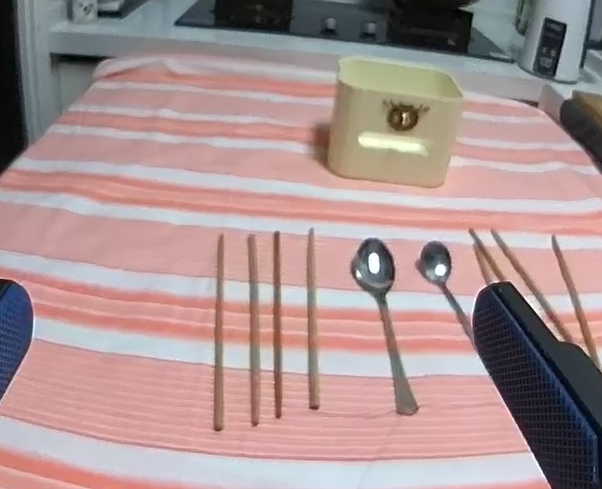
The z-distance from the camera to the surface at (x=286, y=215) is 24 in.
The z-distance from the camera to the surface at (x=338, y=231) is 23 in.
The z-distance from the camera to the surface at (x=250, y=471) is 13 in.
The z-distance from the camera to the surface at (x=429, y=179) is 27 in.
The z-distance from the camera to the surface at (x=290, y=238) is 22 in.
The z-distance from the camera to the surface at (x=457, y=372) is 17 in.
